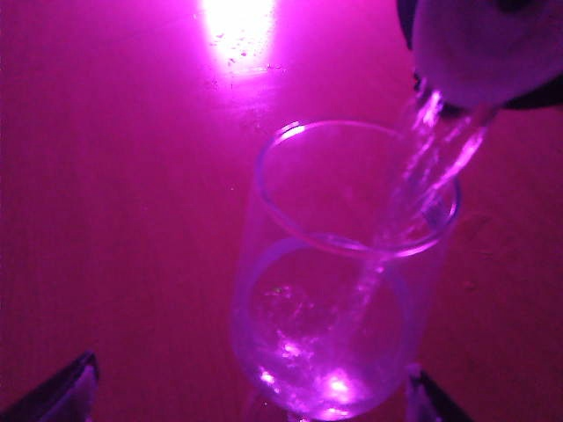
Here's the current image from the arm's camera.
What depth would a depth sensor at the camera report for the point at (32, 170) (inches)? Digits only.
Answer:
16.5
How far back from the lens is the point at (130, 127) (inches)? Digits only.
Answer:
18.8
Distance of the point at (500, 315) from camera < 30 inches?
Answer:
Yes.
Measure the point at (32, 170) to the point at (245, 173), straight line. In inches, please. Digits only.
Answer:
8.7
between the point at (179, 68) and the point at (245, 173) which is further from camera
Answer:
point at (179, 68)
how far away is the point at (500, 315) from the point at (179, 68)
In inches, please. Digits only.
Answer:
19.8
